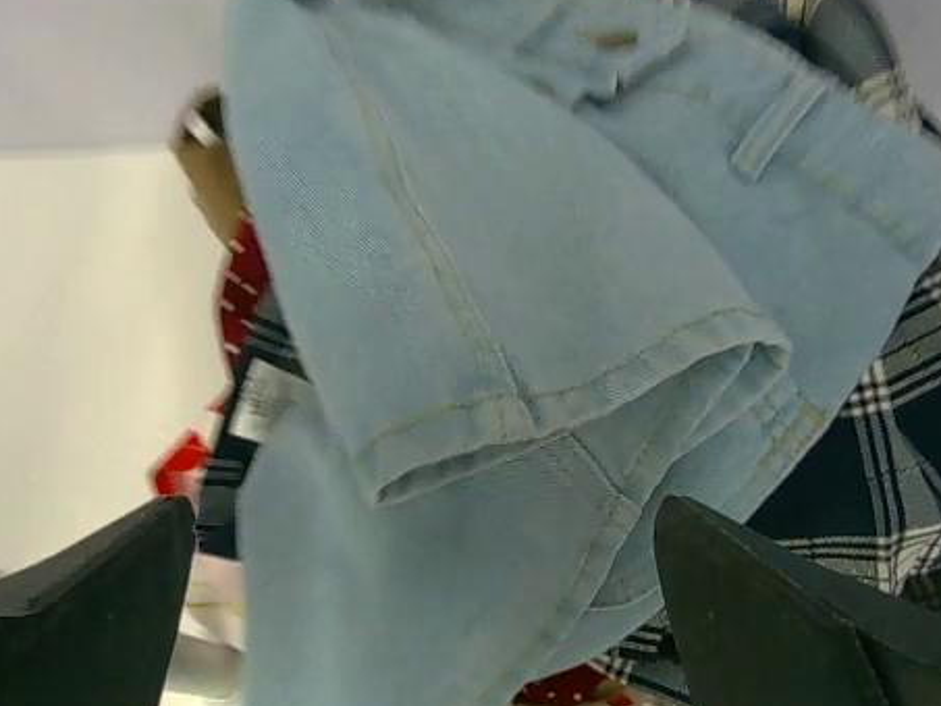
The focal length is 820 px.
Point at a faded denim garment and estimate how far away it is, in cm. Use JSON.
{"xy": [597, 248], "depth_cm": 24.4}
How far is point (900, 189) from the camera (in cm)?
28.5
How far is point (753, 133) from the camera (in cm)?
29.0
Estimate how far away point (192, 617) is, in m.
0.36
